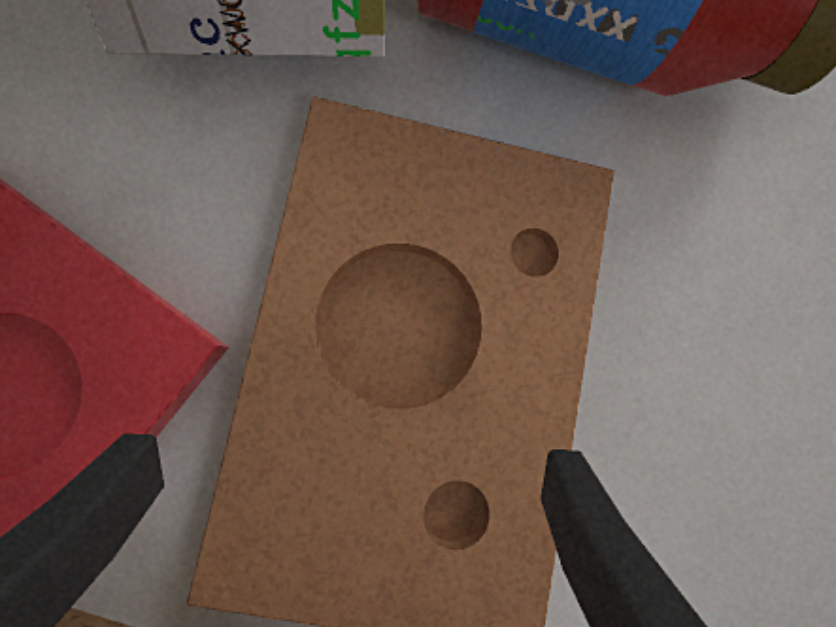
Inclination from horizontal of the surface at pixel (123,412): 0°
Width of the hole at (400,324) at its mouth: 0.04 metres
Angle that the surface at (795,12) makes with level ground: 48°
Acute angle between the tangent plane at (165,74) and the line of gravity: 90°
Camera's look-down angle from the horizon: 81°
